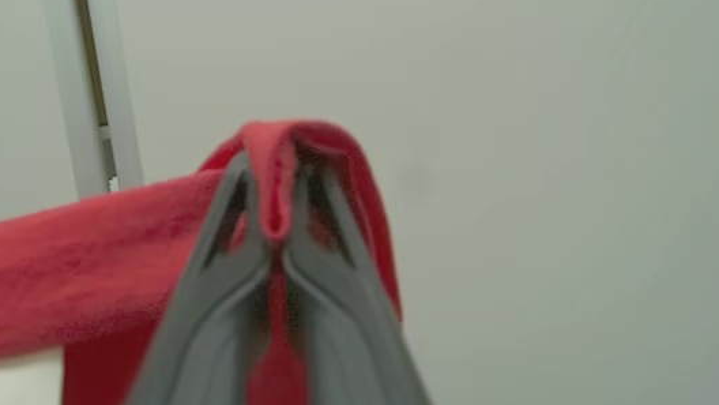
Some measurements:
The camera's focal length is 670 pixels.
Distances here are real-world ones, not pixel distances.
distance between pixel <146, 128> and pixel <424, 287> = 36.9 cm
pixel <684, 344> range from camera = 85.9 cm
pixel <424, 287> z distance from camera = 81.3 cm
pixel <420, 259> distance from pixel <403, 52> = 23.9 cm
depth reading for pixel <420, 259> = 80.8 cm
